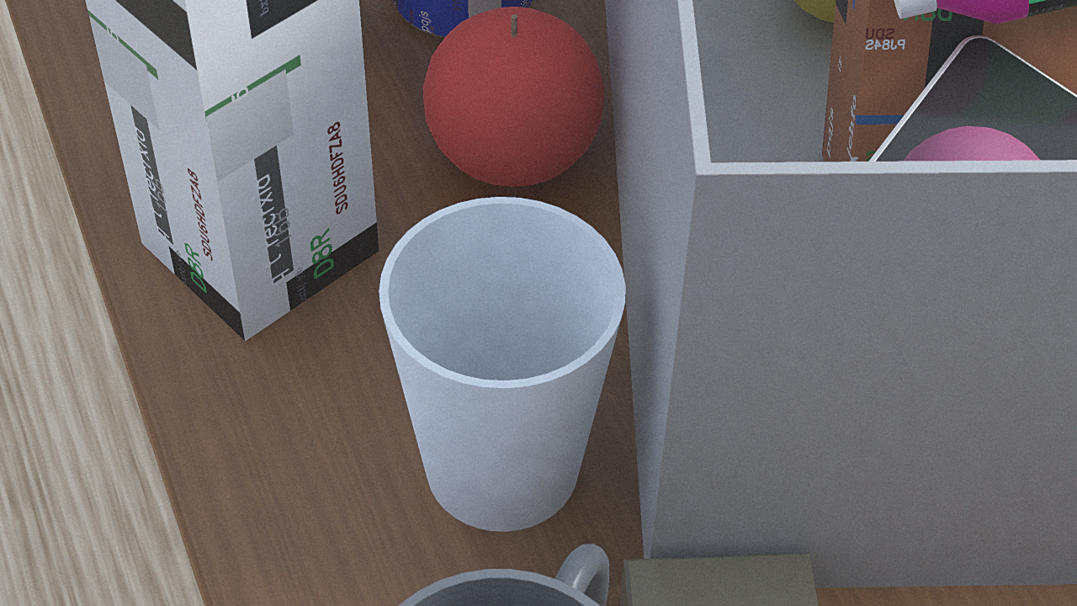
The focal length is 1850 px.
As far as I can tell, the spot at 830,564 is 65.6 centimetres from the camera.
Seen from the camera, of the spot at 102,86 and the spot at 1010,496 the further one is the spot at 102,86.
The spot at 485,465 sits 63.8 centimetres from the camera.
